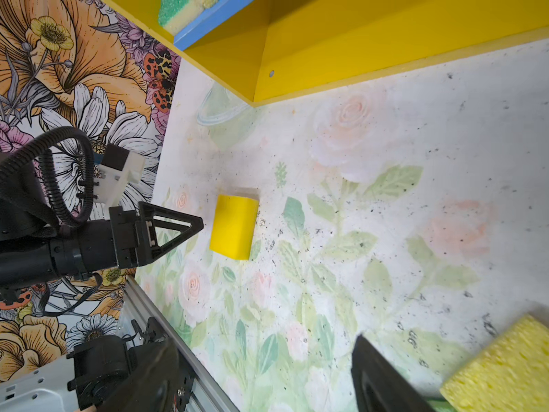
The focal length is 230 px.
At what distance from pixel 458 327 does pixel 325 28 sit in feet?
1.068

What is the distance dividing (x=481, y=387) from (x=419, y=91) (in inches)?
8.87

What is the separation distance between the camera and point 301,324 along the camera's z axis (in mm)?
262

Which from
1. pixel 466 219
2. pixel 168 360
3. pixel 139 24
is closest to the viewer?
pixel 168 360

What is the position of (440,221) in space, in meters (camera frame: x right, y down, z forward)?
(0.138, 0.013, 0.198)

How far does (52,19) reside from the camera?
18.88 inches

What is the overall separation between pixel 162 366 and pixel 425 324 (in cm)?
20.4

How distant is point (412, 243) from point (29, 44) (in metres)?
0.749

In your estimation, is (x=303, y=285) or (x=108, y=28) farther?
(x=108, y=28)

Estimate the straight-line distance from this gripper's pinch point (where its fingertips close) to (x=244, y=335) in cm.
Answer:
25.5

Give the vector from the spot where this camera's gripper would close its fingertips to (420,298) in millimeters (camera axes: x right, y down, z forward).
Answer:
(128, 18, 105)

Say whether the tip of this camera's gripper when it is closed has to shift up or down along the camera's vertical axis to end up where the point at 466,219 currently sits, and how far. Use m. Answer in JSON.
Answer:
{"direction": "up", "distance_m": 0.045}

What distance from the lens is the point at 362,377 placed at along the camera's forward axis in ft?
0.259

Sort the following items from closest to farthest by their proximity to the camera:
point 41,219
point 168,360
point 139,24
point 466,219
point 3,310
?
point 168,360 < point 466,219 < point 41,219 < point 139,24 < point 3,310

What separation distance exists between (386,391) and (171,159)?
608mm

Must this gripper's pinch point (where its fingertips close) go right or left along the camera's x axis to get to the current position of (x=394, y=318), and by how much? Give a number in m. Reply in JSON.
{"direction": "right", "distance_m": 0.111}

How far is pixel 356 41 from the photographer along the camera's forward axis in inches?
10.57

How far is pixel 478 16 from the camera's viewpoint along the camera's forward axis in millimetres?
200

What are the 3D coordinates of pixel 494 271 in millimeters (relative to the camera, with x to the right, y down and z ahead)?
(159, 45, 172)

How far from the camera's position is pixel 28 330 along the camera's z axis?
1.654 ft

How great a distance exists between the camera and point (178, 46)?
0.272 metres

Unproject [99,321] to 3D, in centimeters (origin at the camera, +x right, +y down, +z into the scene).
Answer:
(-49.5, 30.4, 60.9)

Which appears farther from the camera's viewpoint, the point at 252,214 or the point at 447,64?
the point at 252,214

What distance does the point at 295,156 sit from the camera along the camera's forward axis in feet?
1.025

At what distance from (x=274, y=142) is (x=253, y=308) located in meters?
0.224

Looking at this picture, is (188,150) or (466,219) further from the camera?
(188,150)

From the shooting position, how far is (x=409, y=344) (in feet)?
0.641
